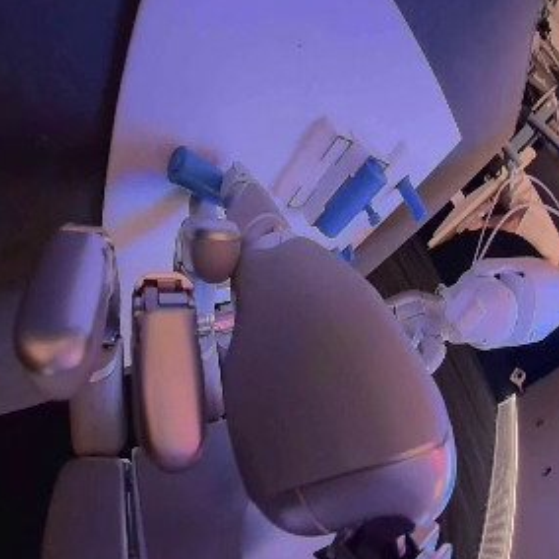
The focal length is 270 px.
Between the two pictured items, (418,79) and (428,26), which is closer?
(428,26)

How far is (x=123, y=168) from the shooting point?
0.327 feet

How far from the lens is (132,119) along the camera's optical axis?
85 millimetres

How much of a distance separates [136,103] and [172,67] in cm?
1.7

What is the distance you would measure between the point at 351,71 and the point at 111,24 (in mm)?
115

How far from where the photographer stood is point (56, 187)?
3.48 inches

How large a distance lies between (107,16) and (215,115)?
0.187ft

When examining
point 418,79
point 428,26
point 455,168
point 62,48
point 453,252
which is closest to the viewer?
point 62,48

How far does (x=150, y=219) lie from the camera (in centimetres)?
13.4

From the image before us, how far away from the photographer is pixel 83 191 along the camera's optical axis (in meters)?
0.099

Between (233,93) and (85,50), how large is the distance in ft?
0.201

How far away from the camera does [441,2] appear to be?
106 mm

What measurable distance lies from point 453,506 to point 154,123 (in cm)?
182.2

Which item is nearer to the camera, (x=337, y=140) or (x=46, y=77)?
(x=46, y=77)

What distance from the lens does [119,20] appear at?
0.059 metres

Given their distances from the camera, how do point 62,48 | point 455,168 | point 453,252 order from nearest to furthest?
point 62,48, point 455,168, point 453,252

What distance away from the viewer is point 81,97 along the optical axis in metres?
0.070

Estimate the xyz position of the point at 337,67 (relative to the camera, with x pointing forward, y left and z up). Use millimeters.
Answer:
(115, -31, 86)

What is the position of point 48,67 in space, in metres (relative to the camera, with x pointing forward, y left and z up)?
(0.055, 0.076, 0.055)

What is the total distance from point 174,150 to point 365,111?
121 millimetres

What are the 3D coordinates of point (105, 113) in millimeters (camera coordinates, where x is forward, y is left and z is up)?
(80, 67, 51)

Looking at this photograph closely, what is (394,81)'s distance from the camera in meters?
0.144

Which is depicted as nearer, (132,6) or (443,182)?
(132,6)
